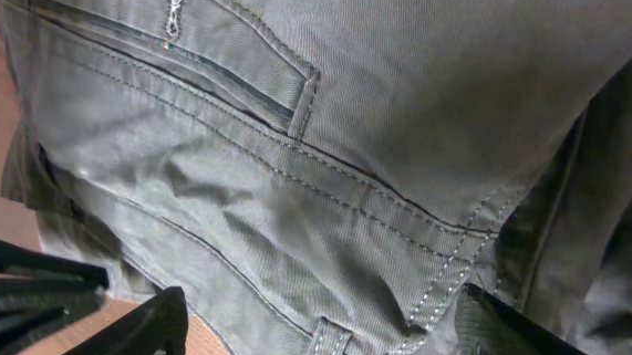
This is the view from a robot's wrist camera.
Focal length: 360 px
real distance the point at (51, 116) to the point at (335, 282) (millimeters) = 133
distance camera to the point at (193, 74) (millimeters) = 124
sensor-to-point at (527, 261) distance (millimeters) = 92
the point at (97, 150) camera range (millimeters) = 142
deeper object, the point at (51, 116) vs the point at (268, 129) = point at (51, 116)
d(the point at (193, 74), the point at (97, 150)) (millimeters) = 53
